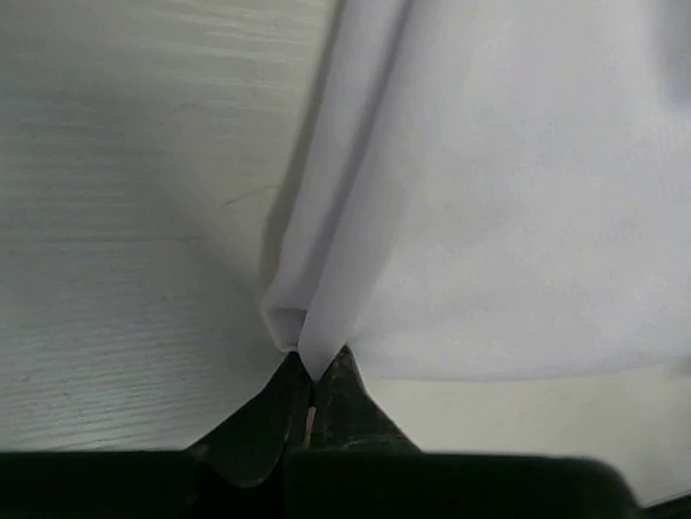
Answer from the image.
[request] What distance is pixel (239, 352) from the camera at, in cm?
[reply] Maybe 13.7 centimeters.
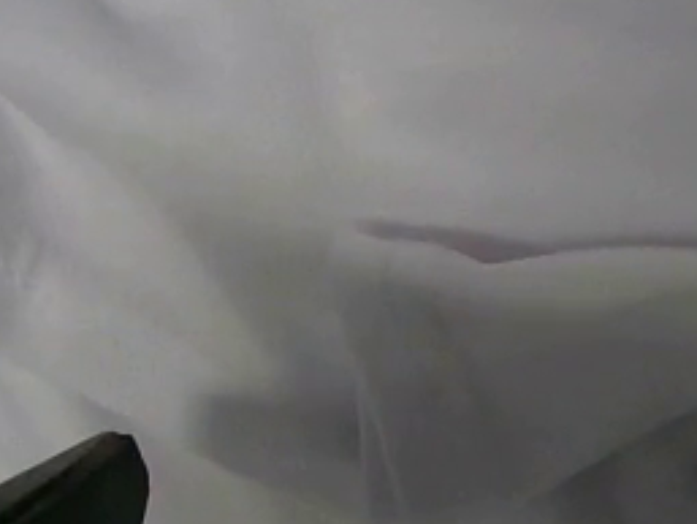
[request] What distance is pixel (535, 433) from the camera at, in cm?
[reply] Maybe 15.9 centimeters.
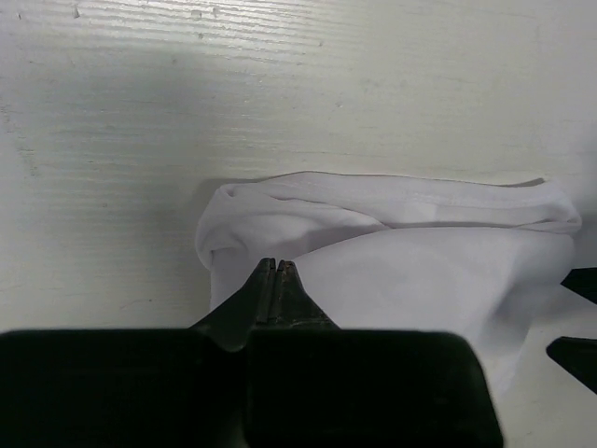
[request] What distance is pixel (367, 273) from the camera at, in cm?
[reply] Maybe 19.6 centimeters.
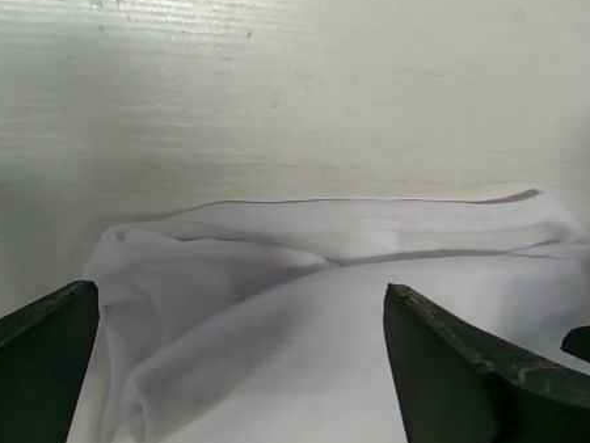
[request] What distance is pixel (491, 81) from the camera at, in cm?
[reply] Maybe 22.5 centimeters.
